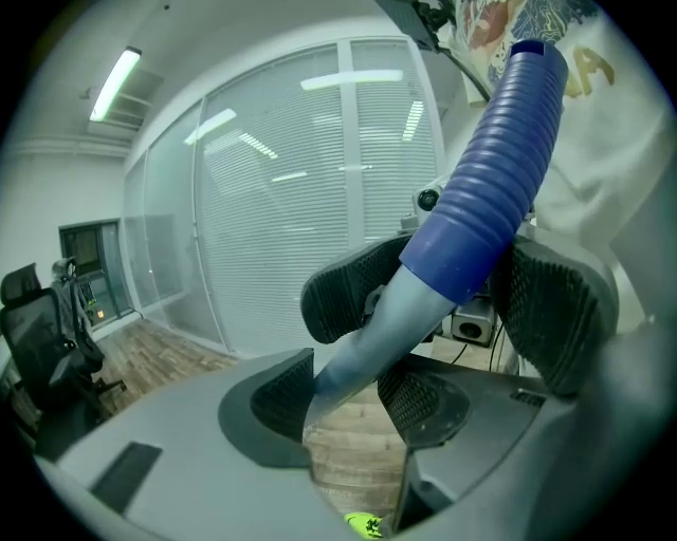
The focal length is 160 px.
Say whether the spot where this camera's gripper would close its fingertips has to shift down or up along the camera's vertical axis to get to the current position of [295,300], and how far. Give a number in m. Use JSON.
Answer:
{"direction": "down", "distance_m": 0.148}

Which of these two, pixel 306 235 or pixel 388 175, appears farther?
pixel 306 235

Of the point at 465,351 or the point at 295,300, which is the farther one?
the point at 465,351

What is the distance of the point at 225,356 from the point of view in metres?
1.261

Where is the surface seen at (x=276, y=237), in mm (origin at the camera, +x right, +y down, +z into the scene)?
(-404, -200, 919)

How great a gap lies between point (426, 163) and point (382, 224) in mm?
419

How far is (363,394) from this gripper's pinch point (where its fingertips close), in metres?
1.164

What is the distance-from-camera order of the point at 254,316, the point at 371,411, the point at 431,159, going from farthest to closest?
1. the point at 254,316
2. the point at 371,411
3. the point at 431,159

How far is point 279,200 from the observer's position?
862mm

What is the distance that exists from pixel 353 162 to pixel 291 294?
86.7cm

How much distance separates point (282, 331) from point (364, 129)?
1.395 m

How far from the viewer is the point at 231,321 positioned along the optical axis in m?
1.165

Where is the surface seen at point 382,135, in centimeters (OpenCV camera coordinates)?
(21.1, -72.4, 69.6)

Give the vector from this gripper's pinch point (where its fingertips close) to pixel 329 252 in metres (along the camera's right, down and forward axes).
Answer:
(-0.085, -0.155, 0.786)

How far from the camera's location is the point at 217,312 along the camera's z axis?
1172 mm

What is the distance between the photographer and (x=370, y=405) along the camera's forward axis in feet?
2.781

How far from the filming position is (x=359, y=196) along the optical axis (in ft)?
2.606

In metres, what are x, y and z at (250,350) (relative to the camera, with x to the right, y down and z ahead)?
(-0.824, 0.716, 1.212)

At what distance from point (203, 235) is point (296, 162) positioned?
3.031ft

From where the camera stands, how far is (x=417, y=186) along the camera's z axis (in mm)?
739

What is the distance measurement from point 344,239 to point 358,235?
0.260ft

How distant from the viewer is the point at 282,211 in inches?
34.47

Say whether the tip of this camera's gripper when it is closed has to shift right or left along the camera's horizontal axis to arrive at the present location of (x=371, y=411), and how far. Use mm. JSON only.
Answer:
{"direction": "right", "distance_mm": 173}

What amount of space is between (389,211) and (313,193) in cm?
42.7

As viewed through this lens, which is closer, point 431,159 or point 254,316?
point 431,159

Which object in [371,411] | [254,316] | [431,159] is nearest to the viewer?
[431,159]

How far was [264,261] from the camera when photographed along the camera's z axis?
97.0 cm
